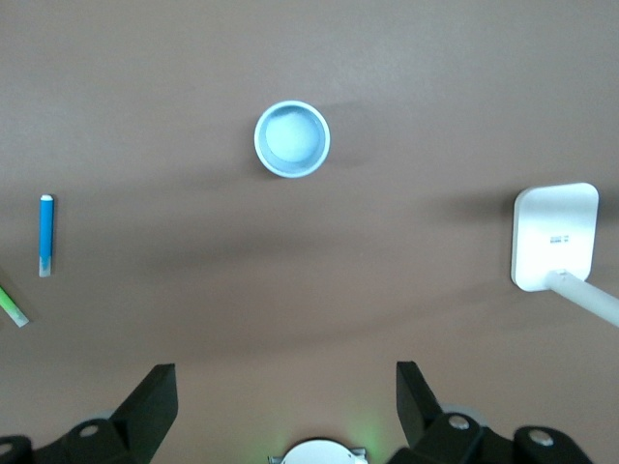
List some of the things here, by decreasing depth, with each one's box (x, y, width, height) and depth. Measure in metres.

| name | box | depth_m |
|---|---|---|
| green marker | [0, 287, 29, 41] | 0.599 |
| blue marker | [39, 194, 15, 83] | 0.551 |
| light blue bowl | [254, 101, 77, 77] | 0.521 |

